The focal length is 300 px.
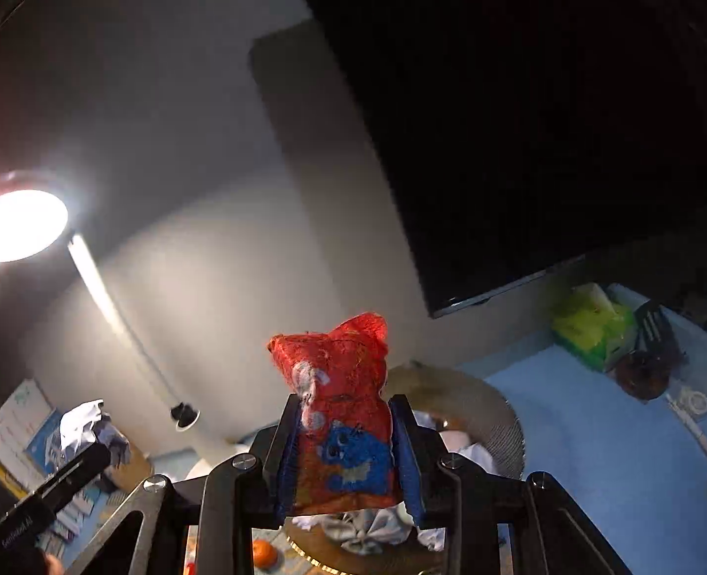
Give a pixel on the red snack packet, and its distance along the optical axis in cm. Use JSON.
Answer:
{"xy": [343, 420], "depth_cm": 9.3}

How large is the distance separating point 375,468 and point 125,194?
18.02 inches

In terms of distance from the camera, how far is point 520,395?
36.4 cm

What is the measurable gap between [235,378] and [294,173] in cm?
31.4

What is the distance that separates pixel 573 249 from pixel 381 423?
0.34 metres

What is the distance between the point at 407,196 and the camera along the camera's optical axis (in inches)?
11.01

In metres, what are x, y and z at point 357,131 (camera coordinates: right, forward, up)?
(0.006, 0.352, 0.201)

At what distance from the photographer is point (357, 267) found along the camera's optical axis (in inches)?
16.03

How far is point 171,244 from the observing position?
14.30 inches

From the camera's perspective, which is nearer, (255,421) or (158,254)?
(158,254)

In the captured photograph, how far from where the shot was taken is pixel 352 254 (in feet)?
1.31

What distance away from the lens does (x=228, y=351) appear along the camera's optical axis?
0.42 m

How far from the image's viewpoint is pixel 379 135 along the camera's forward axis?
26.0 cm

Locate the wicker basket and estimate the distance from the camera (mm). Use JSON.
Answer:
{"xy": [499, 420], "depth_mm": 280}

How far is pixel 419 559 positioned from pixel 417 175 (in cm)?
35.4

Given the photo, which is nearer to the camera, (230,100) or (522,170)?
(522,170)

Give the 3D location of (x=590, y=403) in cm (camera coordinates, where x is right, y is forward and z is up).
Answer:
(31.9, 29.2, -14.2)

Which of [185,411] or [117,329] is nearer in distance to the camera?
[117,329]

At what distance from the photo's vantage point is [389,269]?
0.41 metres
